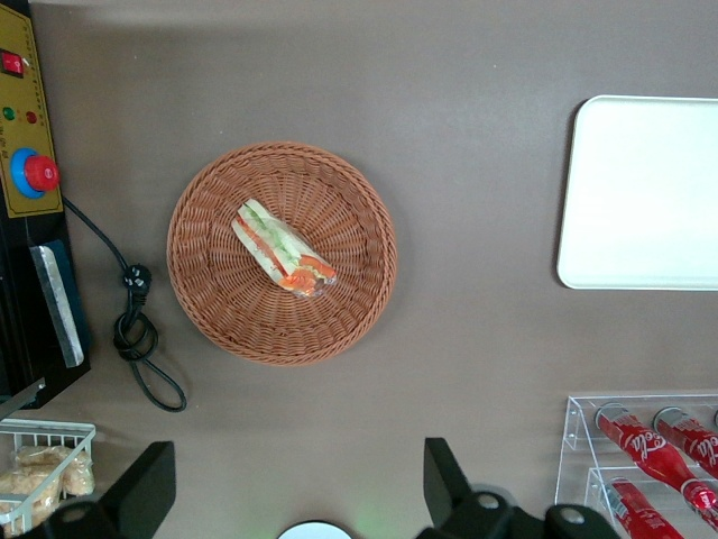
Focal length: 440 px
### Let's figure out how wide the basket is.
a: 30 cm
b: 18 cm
a

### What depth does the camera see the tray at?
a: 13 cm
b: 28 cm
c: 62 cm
c

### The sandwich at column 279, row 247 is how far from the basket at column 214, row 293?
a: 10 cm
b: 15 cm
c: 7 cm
b

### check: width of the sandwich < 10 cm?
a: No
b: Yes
b

